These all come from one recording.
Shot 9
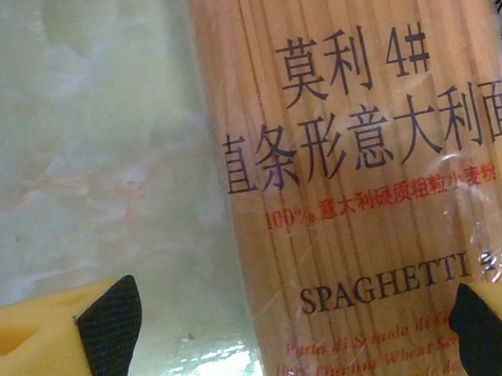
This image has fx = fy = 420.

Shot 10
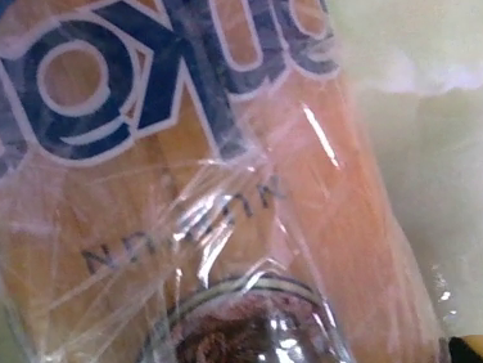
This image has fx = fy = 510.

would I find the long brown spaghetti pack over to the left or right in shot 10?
left

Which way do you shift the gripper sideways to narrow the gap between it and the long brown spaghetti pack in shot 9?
right

